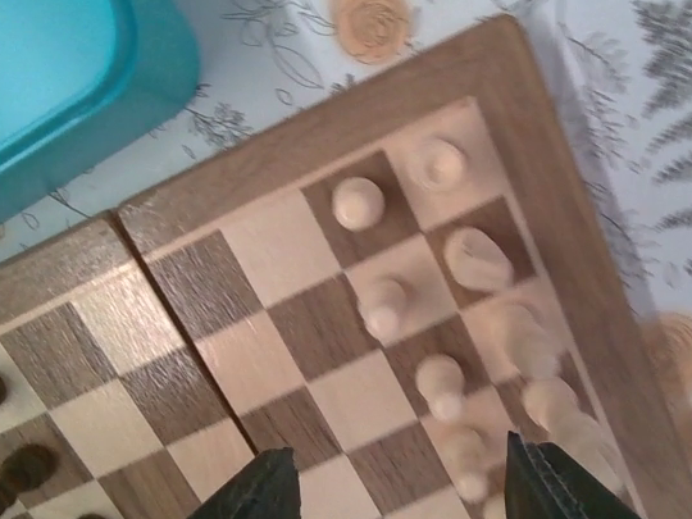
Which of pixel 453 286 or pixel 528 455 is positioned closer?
pixel 528 455

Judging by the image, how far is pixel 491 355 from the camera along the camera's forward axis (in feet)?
0.624

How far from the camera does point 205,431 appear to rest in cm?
20.2

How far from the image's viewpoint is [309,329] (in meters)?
0.192

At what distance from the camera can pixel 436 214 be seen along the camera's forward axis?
182 millimetres

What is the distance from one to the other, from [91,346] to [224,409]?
5.0 centimetres

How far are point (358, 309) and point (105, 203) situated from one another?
10.4 cm

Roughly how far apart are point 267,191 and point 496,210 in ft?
0.249

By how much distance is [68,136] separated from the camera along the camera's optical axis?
0.543 feet

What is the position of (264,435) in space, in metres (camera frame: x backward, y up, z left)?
(-0.201, -0.064, 0.029)

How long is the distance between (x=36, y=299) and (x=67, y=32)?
0.300 feet

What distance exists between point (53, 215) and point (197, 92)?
72mm

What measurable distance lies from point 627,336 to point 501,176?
0.242ft

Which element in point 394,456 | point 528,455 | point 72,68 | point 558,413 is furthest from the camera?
point 394,456

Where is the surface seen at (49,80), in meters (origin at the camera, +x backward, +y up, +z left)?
(-0.152, 0.046, 0.076)

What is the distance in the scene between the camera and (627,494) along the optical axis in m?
0.197

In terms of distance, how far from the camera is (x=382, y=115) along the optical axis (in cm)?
17.7

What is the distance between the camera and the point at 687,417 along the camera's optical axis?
21.6 centimetres

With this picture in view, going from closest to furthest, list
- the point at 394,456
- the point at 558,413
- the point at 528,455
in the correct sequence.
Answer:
1. the point at 528,455
2. the point at 558,413
3. the point at 394,456

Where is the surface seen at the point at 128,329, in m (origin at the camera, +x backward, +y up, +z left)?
(-0.196, -0.024, 0.074)

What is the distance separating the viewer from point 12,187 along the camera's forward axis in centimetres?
18.2

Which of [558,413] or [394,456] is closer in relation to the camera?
[558,413]

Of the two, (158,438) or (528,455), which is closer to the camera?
(528,455)
